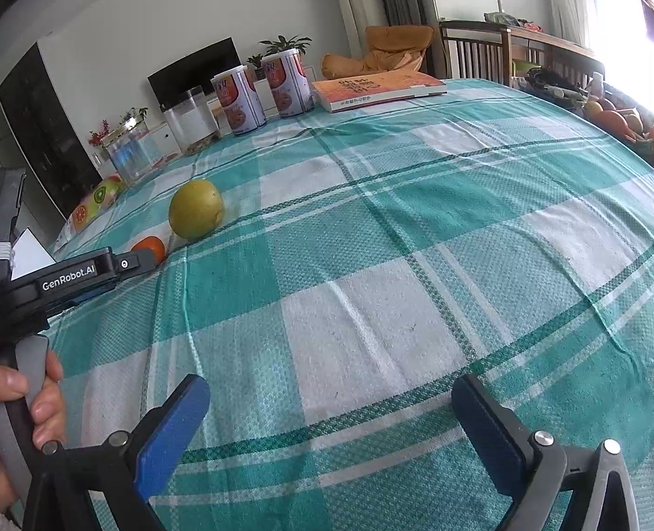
Who's closer to the camera, the spot at <496, 268> or the spot at <437, 495>? -> Looking at the spot at <496, 268> and the spot at <437, 495>, the camera sits closer to the spot at <437, 495>.
Who's closer to the camera, the spot at <139, 140> or the spot at <344, 145>? -> Looking at the spot at <139, 140> and the spot at <344, 145>, the camera sits closer to the spot at <344, 145>.
Who's closer to the camera, the spot at <554, 368> or the spot at <220, 125>? -> Looking at the spot at <554, 368> and the spot at <220, 125>, the camera sits closer to the spot at <554, 368>.
What's the camera's distance to the spot at <324, 413>? Measure in meters. -> Looking through the camera, the spot at <324, 413> is about 0.111 metres away.
Not the pixel distance, the real one: how far is the spot at <344, 145> from the spot at <324, 413>? Measure in meters. -> A string stretched from the spot at <344, 145> to the spot at <324, 413> would measure 0.270 metres.
